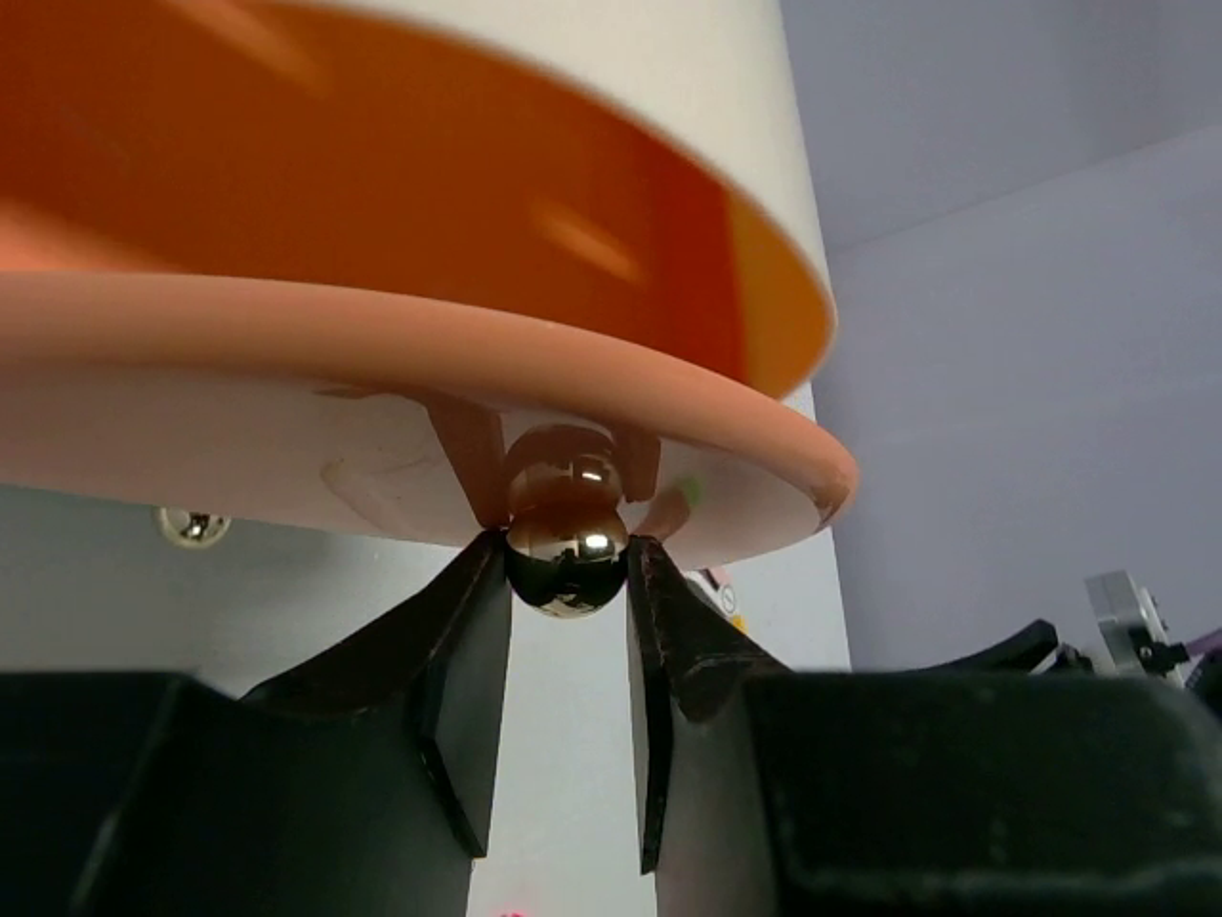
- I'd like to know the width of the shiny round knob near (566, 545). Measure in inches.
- 0.8 in
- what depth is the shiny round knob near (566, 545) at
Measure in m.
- 0.128 m
